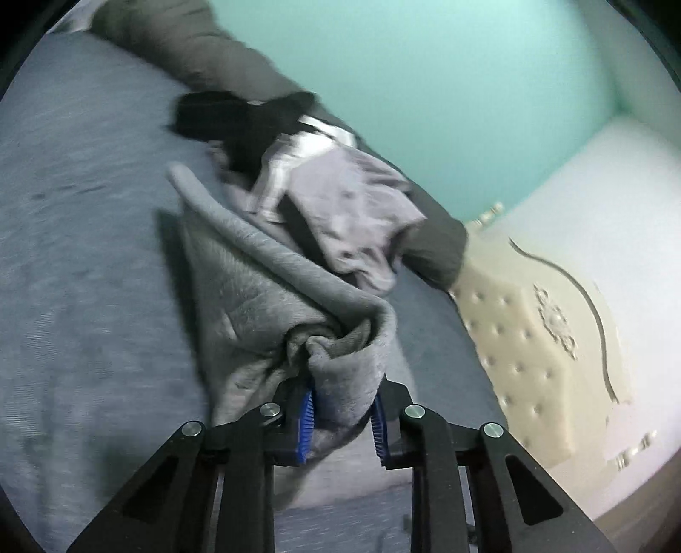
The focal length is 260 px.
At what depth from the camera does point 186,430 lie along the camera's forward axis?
0.059 metres

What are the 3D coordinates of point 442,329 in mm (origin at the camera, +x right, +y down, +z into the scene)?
(341, 126, 840)

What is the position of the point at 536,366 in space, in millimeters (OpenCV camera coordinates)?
(742, 282, 769)

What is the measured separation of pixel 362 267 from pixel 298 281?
390 millimetres

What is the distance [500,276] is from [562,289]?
0.951 ft

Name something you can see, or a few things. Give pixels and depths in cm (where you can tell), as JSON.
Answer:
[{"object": "teal wall", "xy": [426, 85], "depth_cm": 71.1}, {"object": "black garment", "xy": [230, 119], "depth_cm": 38.5}, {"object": "tufted cream headboard", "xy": [524, 340], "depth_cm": 83.5}, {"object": "dark grey duvet", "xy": [204, 47]}]

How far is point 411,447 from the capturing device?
0.202 feet

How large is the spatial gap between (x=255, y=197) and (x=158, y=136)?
203 mm

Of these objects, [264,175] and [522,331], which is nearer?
[264,175]

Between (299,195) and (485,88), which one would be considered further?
(485,88)

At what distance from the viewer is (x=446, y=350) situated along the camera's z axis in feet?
2.467

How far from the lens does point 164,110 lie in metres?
0.324

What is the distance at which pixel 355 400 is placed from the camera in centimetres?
8.3

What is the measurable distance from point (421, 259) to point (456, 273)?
7.71 inches

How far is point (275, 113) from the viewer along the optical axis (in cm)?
36.3

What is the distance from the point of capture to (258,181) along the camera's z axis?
366 mm

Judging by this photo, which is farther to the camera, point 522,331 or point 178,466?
point 522,331

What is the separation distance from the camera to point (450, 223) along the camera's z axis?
0.970m
